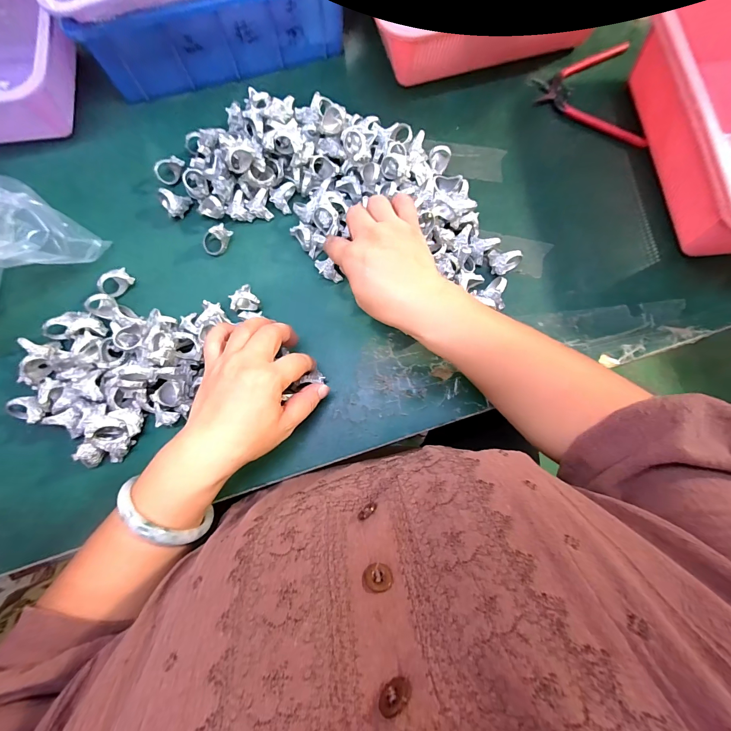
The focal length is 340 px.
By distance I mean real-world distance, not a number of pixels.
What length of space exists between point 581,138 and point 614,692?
0.496 meters

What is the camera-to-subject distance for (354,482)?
0.234 meters

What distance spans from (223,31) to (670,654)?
590 millimetres

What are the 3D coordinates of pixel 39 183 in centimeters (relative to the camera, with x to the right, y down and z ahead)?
(-36.6, -20.4, 38.3)

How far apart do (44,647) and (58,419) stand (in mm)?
184

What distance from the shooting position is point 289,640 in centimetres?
14.5

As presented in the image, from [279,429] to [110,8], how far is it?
42.9cm

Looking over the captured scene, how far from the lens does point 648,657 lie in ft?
0.400

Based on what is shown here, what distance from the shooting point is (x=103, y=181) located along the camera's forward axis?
39.4 cm

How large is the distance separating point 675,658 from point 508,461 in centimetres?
10.5

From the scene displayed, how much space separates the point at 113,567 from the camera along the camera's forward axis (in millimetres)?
225

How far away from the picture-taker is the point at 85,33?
339 millimetres

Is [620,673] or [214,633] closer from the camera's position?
[620,673]

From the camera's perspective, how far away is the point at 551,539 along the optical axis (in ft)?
0.523

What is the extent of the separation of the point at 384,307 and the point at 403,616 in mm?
202

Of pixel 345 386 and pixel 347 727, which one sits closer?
pixel 347 727

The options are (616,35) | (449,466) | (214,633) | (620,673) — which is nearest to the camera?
(620,673)

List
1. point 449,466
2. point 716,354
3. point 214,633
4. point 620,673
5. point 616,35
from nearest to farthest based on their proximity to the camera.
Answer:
1. point 620,673
2. point 214,633
3. point 449,466
4. point 616,35
5. point 716,354

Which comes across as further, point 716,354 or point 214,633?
point 716,354

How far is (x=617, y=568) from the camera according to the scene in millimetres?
147

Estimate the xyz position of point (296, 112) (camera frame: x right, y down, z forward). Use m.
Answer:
(-0.075, -0.275, 0.371)

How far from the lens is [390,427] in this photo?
0.333 m

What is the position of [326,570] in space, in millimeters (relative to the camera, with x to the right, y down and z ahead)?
(-19, 100, 167)
